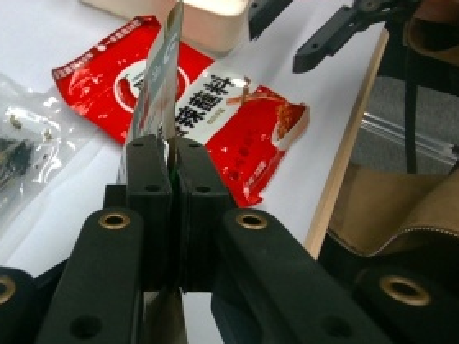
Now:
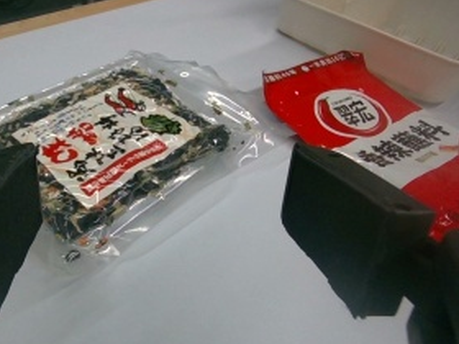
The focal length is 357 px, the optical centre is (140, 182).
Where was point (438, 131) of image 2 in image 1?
[226, 84]
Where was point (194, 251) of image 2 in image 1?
hidden
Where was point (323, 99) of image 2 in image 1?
[123, 77]
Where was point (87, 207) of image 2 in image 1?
out of view
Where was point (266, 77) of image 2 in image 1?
[61, 71]
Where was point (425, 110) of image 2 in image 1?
[217, 62]
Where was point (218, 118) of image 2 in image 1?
[19, 133]
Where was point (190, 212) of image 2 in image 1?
[5, 249]
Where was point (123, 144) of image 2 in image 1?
out of view
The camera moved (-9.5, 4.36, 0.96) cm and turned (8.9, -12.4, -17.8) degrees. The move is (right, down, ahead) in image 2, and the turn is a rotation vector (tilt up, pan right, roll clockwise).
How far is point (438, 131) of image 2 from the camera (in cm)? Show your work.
Match in image 1: (226, 84)
Lens distortion: small
Without the rotation = (226, 84) rotated by (-8.9, 12.4, 17.8) degrees = (329, 180)
Parallax in x = 329 − 438 = -109 px
Pixels from centre = 329 − 140 = 189 px
Depth = (focal length × move right − pixels from centre × move ahead) ÷ parallax = (357 × (-9.5) − 189 × 0.96) ÷ (-109) = (-3391.5 − 181.44) ÷ (-109) = -3572.94 ÷ (-109) = 32.8 cm
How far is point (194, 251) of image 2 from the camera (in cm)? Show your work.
Match in image 1: hidden, so can't triangulate
Depth ≈ 23.7 cm
